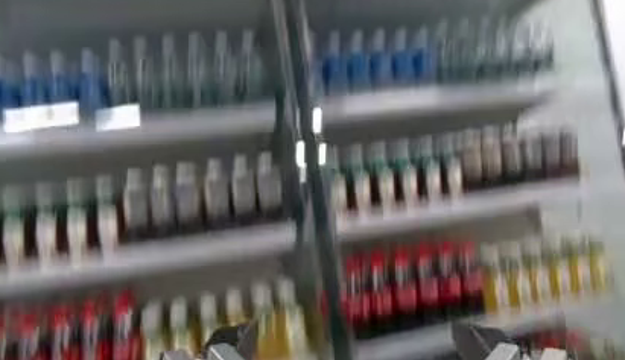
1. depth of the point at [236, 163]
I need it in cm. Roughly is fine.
137 centimetres
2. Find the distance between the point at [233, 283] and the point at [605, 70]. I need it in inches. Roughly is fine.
50 inches
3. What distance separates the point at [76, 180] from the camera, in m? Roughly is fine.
1.31 metres
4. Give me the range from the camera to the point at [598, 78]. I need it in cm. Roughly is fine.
152 centimetres
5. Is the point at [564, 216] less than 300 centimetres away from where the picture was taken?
Yes
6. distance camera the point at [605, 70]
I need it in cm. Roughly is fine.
151 centimetres
